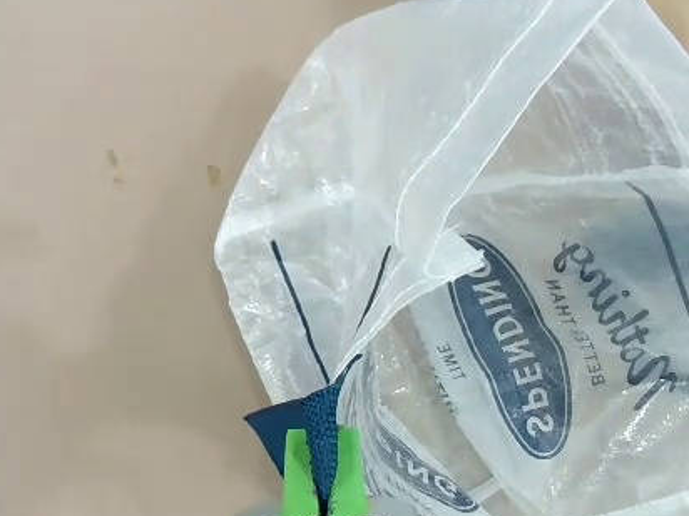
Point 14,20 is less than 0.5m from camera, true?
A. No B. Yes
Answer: B
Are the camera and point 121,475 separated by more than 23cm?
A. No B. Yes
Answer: B
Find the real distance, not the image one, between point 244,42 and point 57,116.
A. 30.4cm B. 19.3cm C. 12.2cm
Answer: C
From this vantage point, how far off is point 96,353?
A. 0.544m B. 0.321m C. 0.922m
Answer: B
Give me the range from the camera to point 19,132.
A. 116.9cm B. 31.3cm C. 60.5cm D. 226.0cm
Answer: B
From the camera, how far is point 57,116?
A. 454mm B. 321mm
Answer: B
